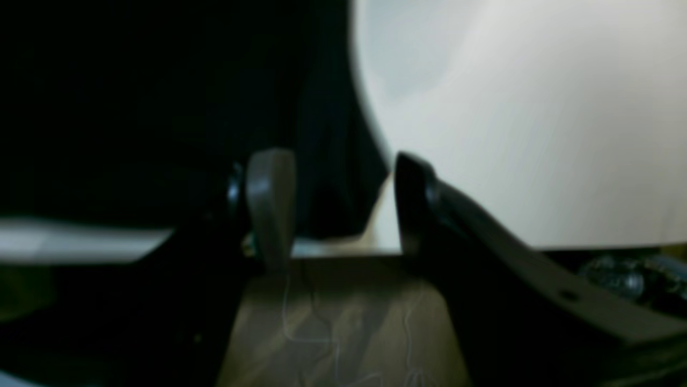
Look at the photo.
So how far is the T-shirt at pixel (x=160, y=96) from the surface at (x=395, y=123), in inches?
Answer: 5.0
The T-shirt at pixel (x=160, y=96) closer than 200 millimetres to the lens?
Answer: yes
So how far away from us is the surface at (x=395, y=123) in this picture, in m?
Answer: 0.178
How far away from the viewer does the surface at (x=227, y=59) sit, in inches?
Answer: 6.1
